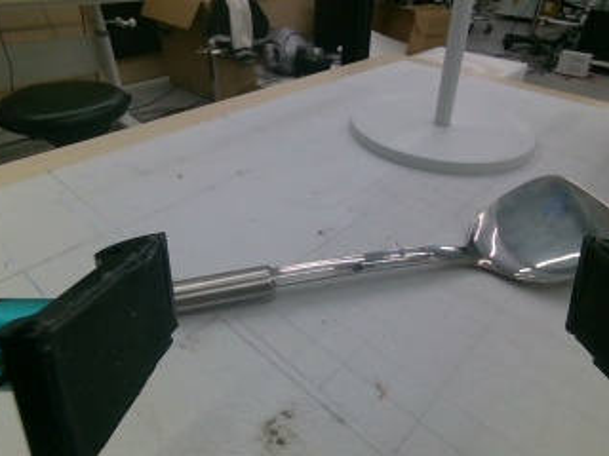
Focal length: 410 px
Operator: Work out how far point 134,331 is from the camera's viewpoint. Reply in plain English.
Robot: The depth is 7.5 centimeters.
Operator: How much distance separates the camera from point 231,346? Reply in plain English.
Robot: Roughly 23.5 centimeters.
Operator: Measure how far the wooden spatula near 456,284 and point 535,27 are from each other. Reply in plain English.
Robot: I can't see the wooden spatula here.
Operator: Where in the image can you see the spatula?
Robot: 400,257
